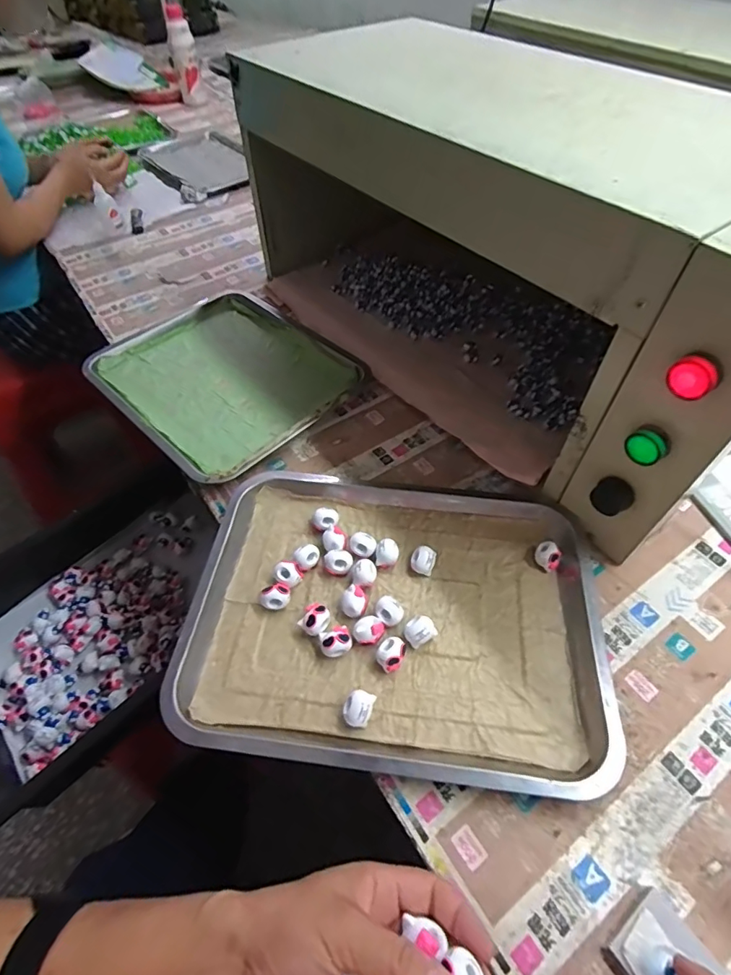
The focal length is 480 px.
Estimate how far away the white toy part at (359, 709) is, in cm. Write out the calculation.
Endpoints: (365, 691), (350, 728)
Real size ≈ 3.1 cm
Apparent size = √((365 - 350)² + (728 - 691)²) = 40 px
Distance from the camera = focal length × real size / apparent size = 480 × 3.1 / 40 = 37.2 cm
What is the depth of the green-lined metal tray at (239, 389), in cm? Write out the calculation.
Endpoints: (151, 440), (296, 321)
Real size ≈ 24.5 cm
Apparent size = √((296 - 151)² + (440 - 321)²) = 188 px
Distance from the camera = focal length × real size / apparent size = 480 × 24.5 / 188 = 62.6 cm
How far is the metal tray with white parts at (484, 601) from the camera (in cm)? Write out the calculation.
Endpoints: (164, 676), (627, 743)
Real size ≈ 41.8 cm
Apparent size = √((627 - 164)² + (743 - 676)²) = 468 px
Distance from the camera = focal length × real size / apparent size = 480 × 41.8 / 468 = 42.9 cm
